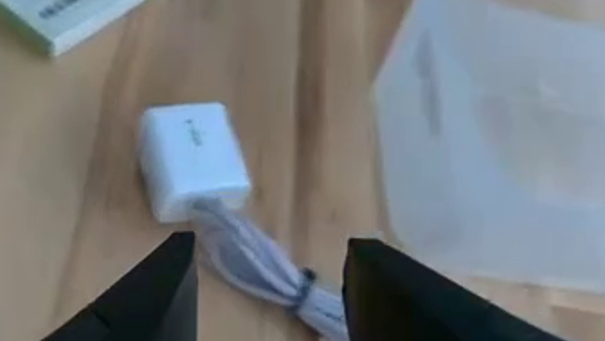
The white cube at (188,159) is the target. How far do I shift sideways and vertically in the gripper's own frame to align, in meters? Move 0.025 m left and 0.032 m down.
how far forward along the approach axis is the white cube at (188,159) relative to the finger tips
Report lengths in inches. Around 5.3 in to go.
